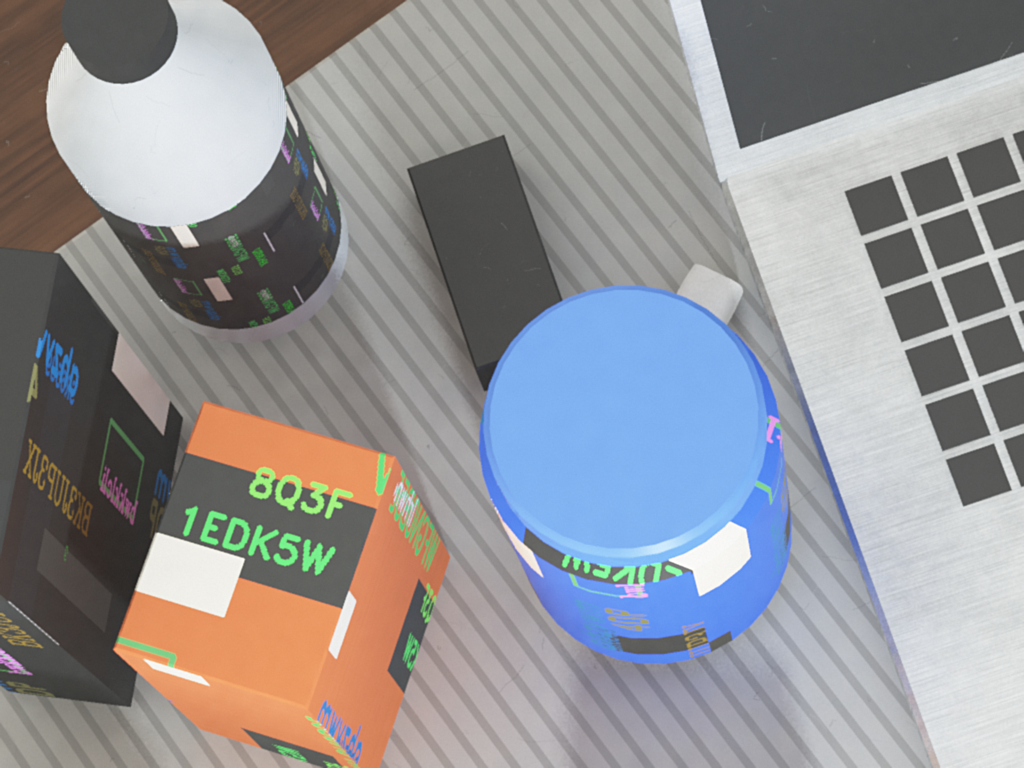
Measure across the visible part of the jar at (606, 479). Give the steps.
Actual size ≈ 8.4 cm
Endpoints: (490, 496), (783, 454)
Size in pixels = √((783 - 490)² + (496 - 454)²) = 296 px
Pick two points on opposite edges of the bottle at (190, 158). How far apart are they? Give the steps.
Actual size ≈ 6.6 cm
Endpoints: (96, 205), (295, 108)
Size in pixels = √((295 - 96)² + (205 - 108)²) = 221 px
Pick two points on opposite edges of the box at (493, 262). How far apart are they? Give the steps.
Actual size ≈ 3.3 cm
Endpoints: (445, 279), (542, 246)
Size in pixels = √((542 - 445)² + (279 - 246)²) = 102 px
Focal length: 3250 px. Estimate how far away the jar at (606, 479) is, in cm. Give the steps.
Depth = focal length × actual size / size in pixels = 3250 × 8.4 / 296 = 92.2 cm
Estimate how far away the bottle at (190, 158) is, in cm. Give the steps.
Depth = focal length × actual size / size in pixels = 3250 × 6.6 / 221 = 97.1 cm
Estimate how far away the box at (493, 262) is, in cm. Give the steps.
Depth = focal length × actual size / size in pixels = 3250 × 3.3 / 102 = 105.1 cm
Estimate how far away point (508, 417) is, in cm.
91.0
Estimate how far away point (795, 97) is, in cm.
103.8
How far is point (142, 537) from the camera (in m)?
1.028
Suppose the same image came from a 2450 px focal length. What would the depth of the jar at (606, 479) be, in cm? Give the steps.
Depth = focal length × actual size / size in pixels = 2450 × 8.4 / 296 = 69.5 cm
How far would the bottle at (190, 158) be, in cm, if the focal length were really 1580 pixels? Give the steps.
Depth = focal length × actual size / size in pixels = 1580 × 6.6 / 221 = 47.2 cm
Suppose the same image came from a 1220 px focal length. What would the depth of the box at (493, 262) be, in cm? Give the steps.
Depth = focal length × actual size / size in pixels = 1220 × 3.3 / 102 = 39.5 cm
